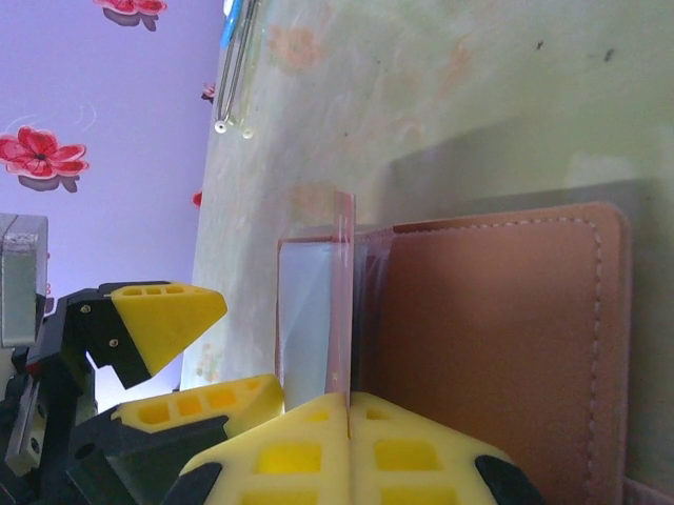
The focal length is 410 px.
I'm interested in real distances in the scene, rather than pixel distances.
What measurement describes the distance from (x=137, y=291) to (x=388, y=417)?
0.20m

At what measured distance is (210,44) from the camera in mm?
667

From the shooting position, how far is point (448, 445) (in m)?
0.07

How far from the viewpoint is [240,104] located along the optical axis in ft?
1.29

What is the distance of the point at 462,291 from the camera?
86mm

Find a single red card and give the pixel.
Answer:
[342,295]

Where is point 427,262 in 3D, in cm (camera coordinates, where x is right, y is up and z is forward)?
(2.1, -0.2, 9.7)

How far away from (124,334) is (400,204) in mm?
183

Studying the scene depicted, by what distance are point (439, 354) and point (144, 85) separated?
27.21 inches

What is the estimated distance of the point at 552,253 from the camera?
0.226ft

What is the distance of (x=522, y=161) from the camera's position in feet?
0.28

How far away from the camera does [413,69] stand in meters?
0.13

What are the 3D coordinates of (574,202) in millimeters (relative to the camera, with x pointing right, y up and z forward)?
(43, 9, 74)

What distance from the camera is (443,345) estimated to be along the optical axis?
91 millimetres

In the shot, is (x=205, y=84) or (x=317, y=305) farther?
(x=205, y=84)

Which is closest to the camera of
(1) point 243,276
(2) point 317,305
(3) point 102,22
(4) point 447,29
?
(4) point 447,29

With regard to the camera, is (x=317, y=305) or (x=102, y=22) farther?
(x=102, y=22)

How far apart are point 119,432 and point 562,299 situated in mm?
135
